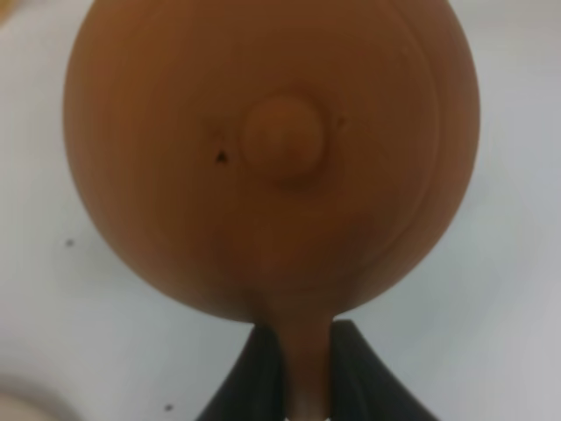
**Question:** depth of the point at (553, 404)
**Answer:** around 305 mm

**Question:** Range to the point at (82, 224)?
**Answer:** around 188 mm

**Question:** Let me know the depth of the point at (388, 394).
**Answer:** around 85 mm

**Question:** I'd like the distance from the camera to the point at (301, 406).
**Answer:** around 105 mm

